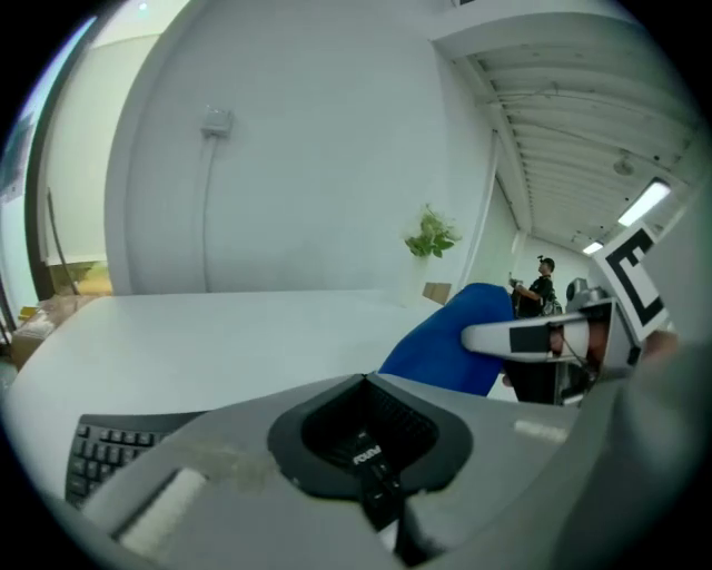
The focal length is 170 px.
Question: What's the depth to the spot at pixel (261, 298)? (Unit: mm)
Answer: About 398mm.

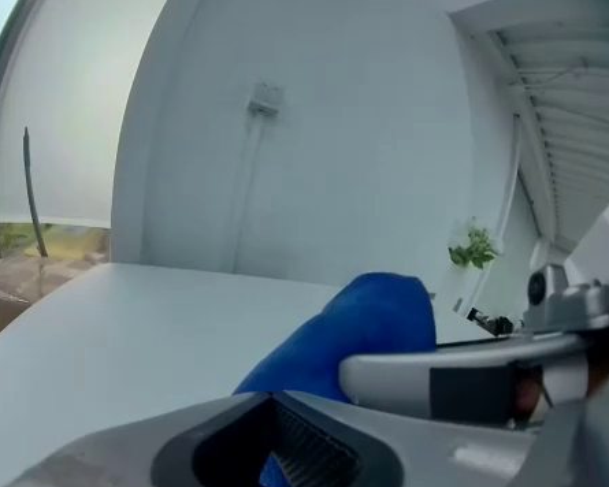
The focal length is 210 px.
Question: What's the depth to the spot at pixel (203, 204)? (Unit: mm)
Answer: About 534mm.

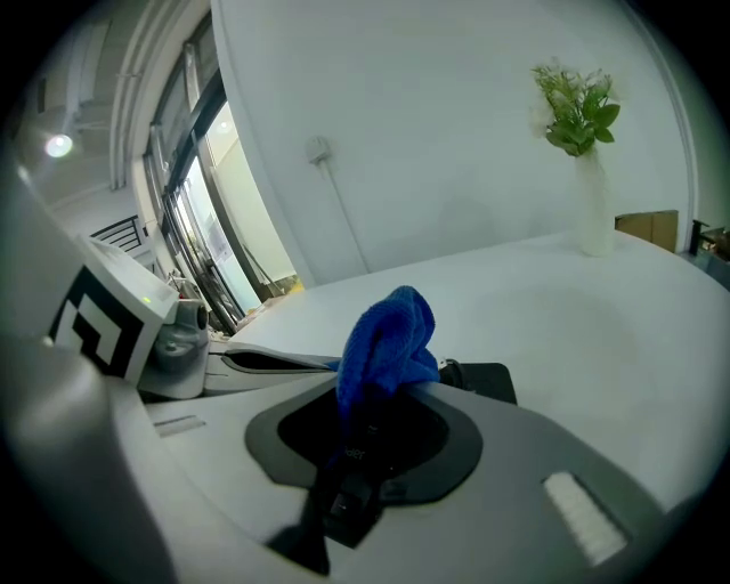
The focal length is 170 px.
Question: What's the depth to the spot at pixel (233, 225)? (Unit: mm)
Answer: About 1287mm.

